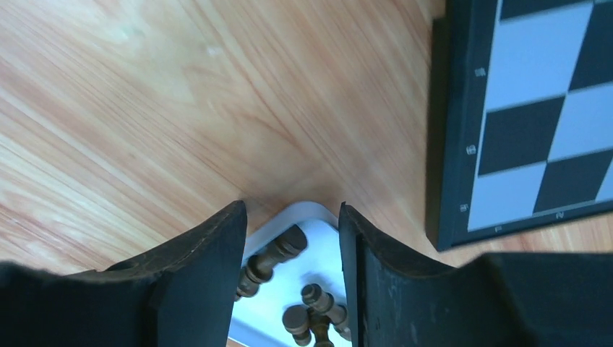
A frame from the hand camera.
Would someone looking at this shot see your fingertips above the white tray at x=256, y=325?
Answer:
Yes.
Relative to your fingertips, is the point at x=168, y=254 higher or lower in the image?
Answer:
The point at x=168, y=254 is lower in the image.
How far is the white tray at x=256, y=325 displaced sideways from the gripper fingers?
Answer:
Around 0.024 m to the left.
